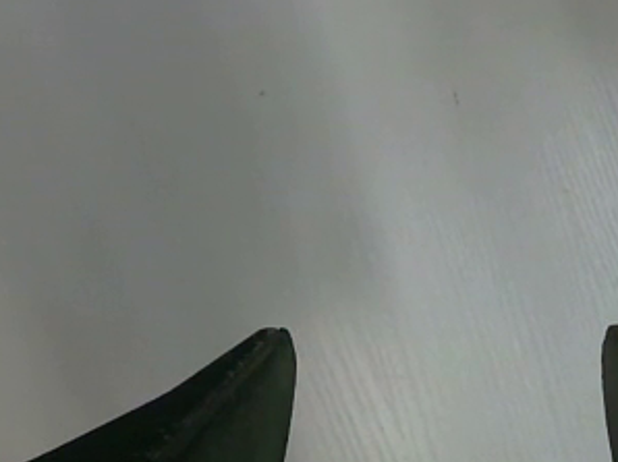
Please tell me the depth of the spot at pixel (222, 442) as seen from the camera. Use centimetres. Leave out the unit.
10.8
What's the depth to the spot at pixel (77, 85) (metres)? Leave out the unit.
0.354
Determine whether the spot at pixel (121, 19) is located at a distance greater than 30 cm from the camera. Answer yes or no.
Yes
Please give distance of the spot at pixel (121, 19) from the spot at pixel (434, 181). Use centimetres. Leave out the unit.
14.8
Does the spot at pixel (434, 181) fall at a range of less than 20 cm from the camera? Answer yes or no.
No
